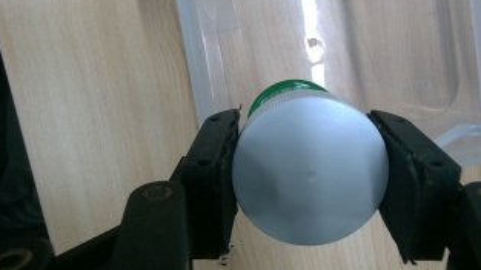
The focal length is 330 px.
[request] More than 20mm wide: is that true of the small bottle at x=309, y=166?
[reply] Yep
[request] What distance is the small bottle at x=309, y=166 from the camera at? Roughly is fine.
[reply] From the viewpoint of this photo, the small bottle at x=309, y=166 is 84mm away.
